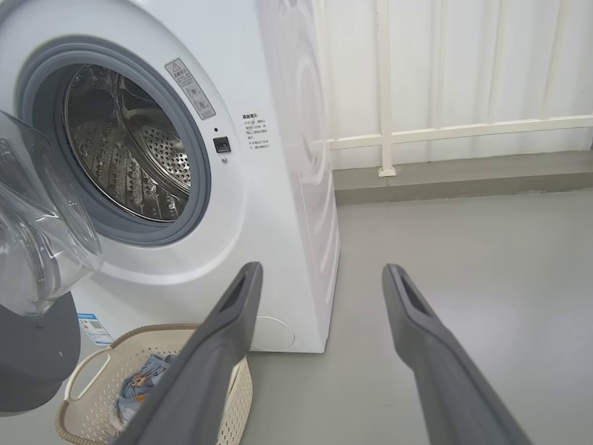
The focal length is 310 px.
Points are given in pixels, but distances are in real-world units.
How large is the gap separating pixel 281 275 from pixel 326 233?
0.643 ft

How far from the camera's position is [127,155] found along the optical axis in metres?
0.694

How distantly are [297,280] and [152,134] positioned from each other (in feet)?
1.671

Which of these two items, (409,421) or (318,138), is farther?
(318,138)

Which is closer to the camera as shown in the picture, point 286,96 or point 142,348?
point 286,96

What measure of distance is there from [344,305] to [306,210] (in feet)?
1.076

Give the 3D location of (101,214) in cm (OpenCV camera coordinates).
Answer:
(-35.8, -1.6, 57.5)

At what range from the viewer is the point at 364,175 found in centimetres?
124.3

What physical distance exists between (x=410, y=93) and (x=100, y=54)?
102.3 cm

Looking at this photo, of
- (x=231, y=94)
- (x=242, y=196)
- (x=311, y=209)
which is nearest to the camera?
(x=231, y=94)

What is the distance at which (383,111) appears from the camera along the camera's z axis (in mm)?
1122

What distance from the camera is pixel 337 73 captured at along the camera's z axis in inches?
44.48

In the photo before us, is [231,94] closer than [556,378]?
Yes

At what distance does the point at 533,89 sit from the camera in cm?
101.8

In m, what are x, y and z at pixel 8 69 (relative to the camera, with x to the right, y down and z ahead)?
(-0.412, -0.219, 0.436)

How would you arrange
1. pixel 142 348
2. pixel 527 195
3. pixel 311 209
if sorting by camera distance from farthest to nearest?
pixel 527 195
pixel 142 348
pixel 311 209

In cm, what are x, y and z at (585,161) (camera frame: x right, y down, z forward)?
(104.7, -22.4, 104.4)

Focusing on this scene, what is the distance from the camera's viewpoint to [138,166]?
70.5 cm

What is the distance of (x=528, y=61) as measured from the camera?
3.224ft

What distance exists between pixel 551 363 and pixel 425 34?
1.023 meters

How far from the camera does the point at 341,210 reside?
3.846 ft

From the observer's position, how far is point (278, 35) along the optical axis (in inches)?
15.28

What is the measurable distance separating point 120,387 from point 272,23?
2.127 feet
